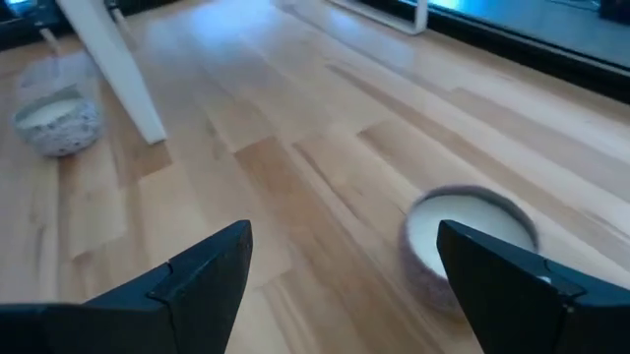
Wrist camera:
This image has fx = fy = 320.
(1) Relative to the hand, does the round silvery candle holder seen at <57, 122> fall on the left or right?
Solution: left
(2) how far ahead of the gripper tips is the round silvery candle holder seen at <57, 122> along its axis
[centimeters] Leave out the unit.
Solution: 16.4
